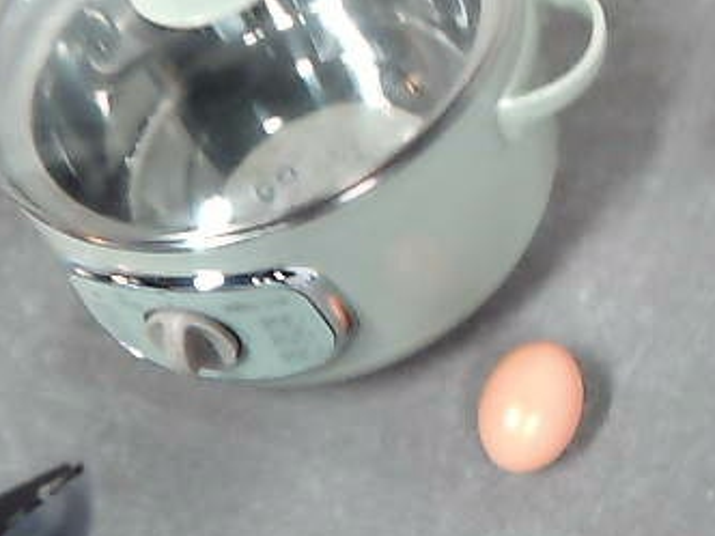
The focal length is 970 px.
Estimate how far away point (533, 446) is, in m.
0.398
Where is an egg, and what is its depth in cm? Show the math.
Location: (530, 410)
Endpoints: (530, 343), (530, 472)
Apparent size = 472 - 343 = 129 px
True size: about 5.5 cm
Distance from the camera = focal length * true size / apparent size = 970 * 5.5 / 129 = 41.4 cm
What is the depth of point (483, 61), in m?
0.375
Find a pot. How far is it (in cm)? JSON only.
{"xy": [304, 156], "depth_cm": 51.1}
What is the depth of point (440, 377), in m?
0.459
